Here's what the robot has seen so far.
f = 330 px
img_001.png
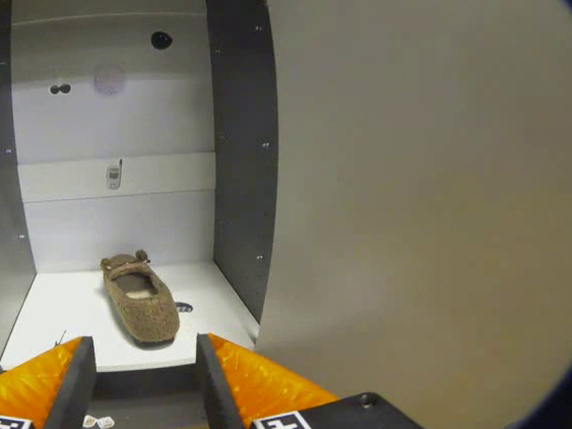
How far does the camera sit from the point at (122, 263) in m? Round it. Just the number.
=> 0.44
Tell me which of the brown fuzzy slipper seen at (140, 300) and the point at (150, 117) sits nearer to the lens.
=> brown fuzzy slipper seen at (140, 300)
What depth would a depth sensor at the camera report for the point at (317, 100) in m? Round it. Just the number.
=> 0.26
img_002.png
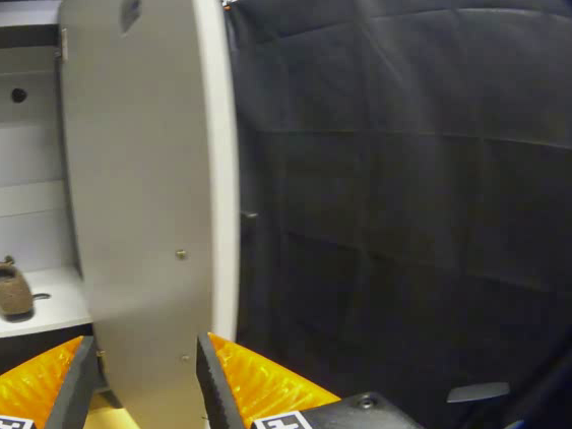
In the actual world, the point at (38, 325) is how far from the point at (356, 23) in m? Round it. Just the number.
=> 1.11
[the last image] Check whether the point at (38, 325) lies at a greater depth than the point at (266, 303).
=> no
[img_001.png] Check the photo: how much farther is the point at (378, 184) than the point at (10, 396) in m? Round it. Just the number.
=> 0.16
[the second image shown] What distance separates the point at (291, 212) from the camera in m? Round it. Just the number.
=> 1.11
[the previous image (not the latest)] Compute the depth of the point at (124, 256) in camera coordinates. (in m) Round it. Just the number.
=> 0.49
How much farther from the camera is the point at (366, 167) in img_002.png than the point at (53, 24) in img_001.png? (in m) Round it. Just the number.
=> 0.57
